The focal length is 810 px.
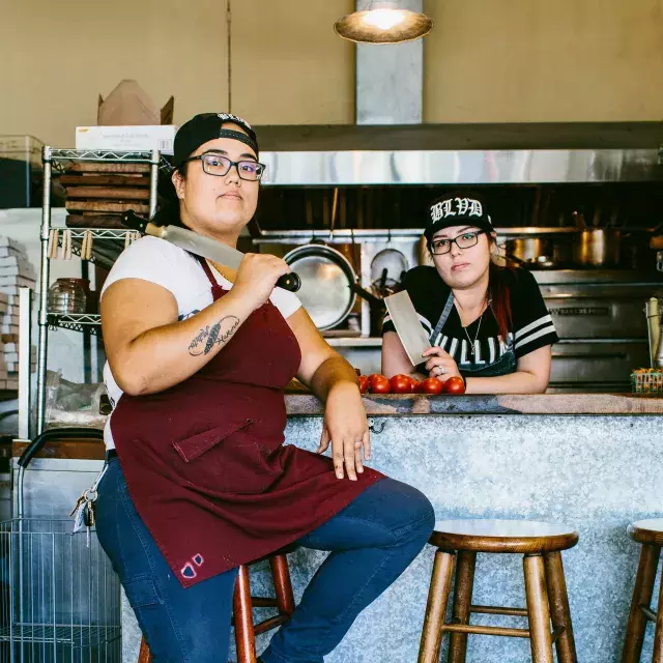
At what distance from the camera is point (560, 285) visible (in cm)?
488

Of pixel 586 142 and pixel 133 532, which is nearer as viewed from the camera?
pixel 133 532

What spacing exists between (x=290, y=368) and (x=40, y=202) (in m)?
3.98

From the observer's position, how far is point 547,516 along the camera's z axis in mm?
2371

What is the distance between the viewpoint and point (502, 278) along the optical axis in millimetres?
3074

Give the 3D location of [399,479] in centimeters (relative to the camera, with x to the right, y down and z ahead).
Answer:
(20, 43, 238)

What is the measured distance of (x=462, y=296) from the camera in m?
3.06

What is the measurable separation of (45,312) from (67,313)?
11 cm

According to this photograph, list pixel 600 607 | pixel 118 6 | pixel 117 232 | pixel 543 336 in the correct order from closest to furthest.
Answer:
1. pixel 600 607
2. pixel 543 336
3. pixel 117 232
4. pixel 118 6

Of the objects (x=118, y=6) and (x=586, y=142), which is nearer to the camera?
(x=586, y=142)

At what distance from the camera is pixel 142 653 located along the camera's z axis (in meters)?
1.86

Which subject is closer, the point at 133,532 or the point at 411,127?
the point at 133,532

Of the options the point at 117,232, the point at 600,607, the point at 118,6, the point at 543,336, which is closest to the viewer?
the point at 600,607

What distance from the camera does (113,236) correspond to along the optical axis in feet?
11.5

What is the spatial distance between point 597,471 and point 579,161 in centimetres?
267

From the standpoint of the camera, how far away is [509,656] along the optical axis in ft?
7.82

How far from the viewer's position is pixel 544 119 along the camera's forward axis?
217 inches

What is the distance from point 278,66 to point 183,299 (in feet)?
14.2

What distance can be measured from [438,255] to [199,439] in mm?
1581

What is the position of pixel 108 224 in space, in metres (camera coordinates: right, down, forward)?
(-0.96, -0.46, 3.48)

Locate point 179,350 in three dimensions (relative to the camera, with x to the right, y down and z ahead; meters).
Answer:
(-0.29, 0.04, 1.53)

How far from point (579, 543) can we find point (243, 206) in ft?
4.58

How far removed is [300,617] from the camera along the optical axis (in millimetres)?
1759
